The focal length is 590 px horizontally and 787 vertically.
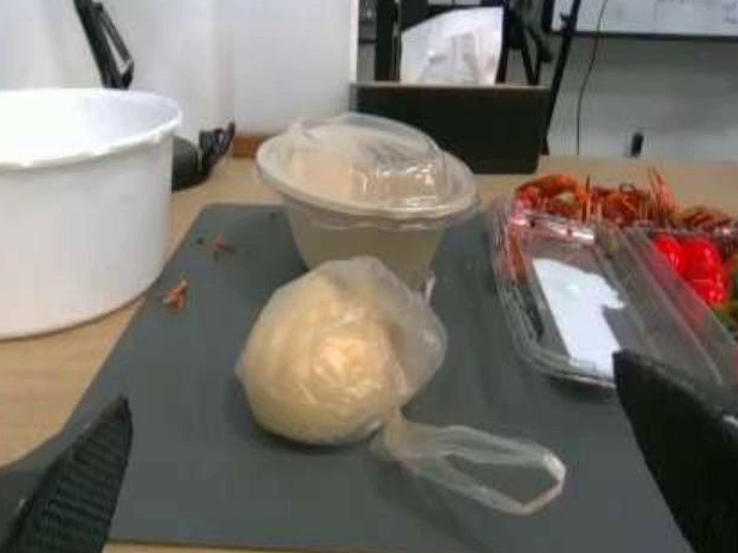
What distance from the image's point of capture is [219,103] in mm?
791

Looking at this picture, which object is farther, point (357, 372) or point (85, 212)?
point (85, 212)

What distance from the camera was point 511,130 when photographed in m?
0.720

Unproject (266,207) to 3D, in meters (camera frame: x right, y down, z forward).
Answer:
(-0.104, -0.051, 0.584)

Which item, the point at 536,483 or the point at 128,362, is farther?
the point at 128,362

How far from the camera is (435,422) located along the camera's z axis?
0.300 meters

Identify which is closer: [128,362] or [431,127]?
[128,362]

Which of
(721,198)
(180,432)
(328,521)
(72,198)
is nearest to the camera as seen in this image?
(328,521)

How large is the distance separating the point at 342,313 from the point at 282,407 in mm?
43

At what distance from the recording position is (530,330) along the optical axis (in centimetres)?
33.1

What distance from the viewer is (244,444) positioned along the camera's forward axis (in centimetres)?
28.0

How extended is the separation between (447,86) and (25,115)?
0.439m

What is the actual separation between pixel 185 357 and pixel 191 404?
4.3 centimetres

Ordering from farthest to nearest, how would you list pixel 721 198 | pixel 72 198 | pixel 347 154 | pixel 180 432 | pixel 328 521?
1. pixel 721 198
2. pixel 347 154
3. pixel 72 198
4. pixel 180 432
5. pixel 328 521

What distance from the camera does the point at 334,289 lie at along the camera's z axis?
0.279m

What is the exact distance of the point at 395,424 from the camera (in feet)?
0.888

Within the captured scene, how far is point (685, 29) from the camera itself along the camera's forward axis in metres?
2.616

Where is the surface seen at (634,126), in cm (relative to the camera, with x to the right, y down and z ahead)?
(123.9, -52.4, 290.3)

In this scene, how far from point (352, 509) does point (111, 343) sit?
7.79 inches

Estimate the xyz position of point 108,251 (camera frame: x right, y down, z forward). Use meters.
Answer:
(-0.170, -0.012, 0.369)

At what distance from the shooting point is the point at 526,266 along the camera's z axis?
41.0 centimetres

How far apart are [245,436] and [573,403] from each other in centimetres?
17.4

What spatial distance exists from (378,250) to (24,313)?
0.224m
